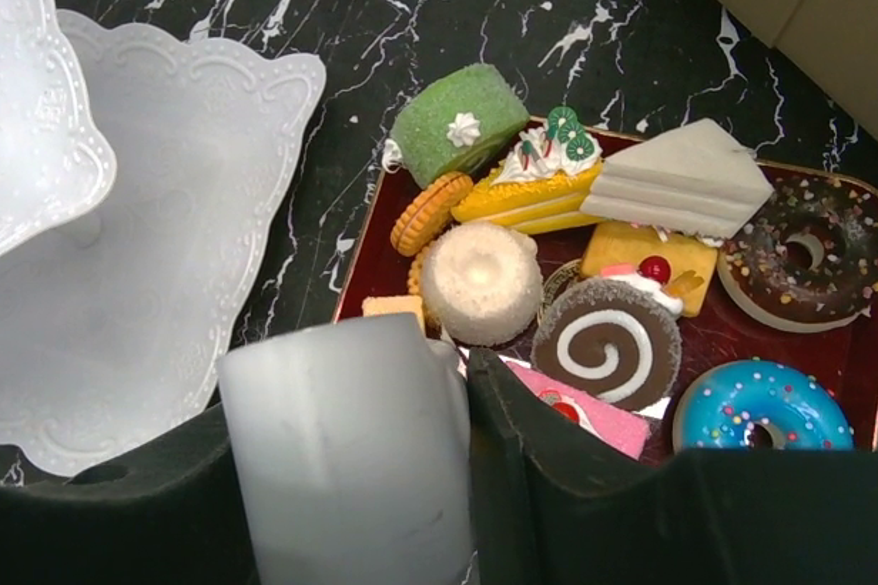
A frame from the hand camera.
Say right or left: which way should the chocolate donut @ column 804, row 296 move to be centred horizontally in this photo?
Left.
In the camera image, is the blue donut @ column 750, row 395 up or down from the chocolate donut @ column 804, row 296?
Down.
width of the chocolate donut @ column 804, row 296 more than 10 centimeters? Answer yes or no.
No.
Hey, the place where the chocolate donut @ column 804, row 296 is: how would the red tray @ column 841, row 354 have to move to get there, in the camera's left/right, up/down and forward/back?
Left: 2.7 centimeters; up: 2.6 centimeters; back: 1.6 centimeters.
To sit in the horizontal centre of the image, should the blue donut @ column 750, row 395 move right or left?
Left.
